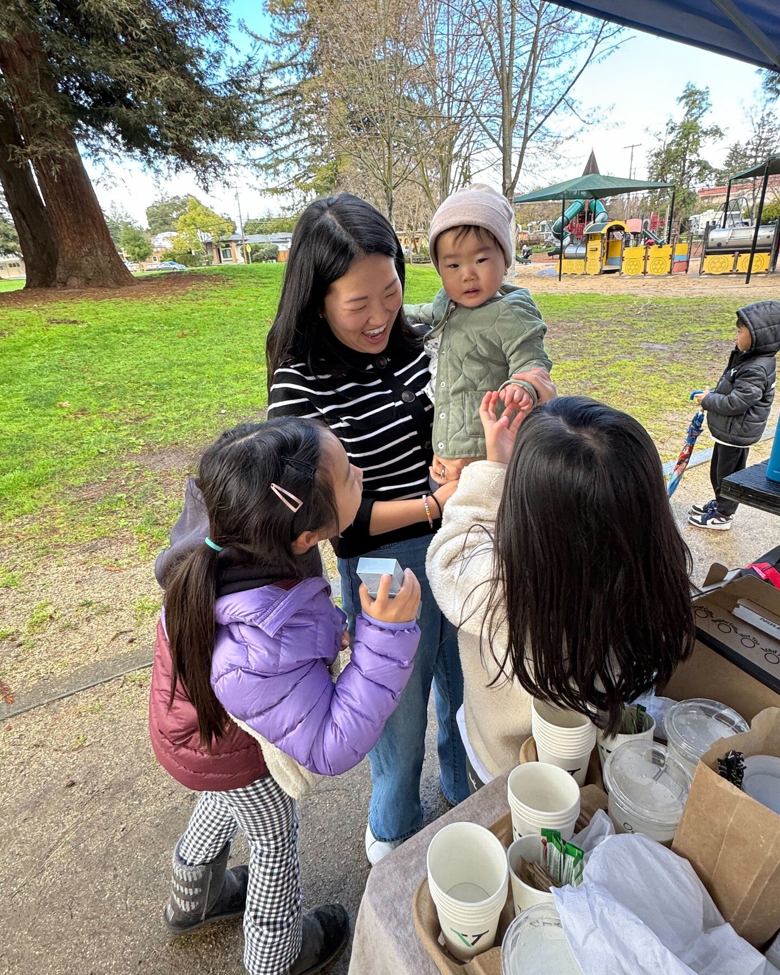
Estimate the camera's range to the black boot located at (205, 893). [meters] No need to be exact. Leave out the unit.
1.31
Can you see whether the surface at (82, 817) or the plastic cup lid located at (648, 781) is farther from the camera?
surface at (82, 817)
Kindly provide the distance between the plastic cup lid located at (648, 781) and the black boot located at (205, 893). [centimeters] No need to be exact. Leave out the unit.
93
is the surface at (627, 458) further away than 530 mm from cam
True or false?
True
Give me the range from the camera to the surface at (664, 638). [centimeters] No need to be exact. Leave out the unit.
90
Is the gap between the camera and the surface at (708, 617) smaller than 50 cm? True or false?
False
